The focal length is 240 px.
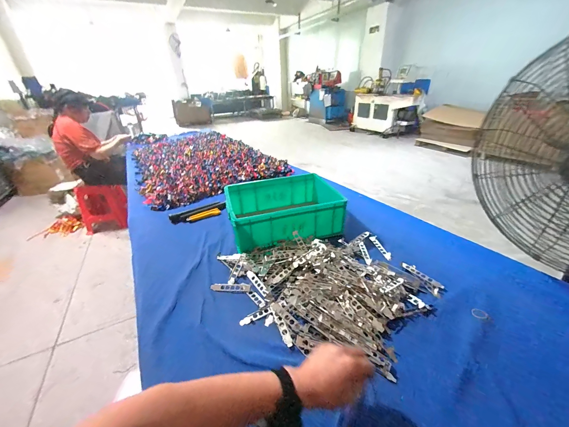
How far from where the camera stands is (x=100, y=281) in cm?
180.3

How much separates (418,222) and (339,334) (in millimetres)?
762

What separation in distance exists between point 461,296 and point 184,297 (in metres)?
0.758

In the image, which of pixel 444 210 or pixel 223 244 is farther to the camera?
pixel 444 210

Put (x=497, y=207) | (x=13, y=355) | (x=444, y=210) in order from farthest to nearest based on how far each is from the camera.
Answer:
(x=444, y=210) → (x=13, y=355) → (x=497, y=207)

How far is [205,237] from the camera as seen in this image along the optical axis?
37.84 inches

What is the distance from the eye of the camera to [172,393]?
0.903 feet

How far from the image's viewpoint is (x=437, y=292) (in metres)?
0.665

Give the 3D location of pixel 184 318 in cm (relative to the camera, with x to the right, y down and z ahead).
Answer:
(-25.4, 26.6, 62.2)

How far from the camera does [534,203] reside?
0.642 meters

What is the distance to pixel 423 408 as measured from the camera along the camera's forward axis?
17.11 inches

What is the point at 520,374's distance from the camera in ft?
1.514

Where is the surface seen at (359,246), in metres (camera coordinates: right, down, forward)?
(0.260, 0.113, 0.849)

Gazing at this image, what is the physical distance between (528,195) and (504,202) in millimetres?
67

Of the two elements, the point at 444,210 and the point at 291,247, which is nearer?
the point at 291,247

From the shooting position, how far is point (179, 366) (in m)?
0.508

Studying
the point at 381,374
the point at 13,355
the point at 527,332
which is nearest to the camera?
the point at 381,374

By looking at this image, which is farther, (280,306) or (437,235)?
(437,235)

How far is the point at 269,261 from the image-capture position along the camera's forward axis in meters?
0.745

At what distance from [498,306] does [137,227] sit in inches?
50.41

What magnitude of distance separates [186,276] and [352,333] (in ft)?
1.688

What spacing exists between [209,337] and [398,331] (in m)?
0.438

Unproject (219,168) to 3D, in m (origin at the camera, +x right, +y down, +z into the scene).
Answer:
(-0.438, -0.301, 1.648)
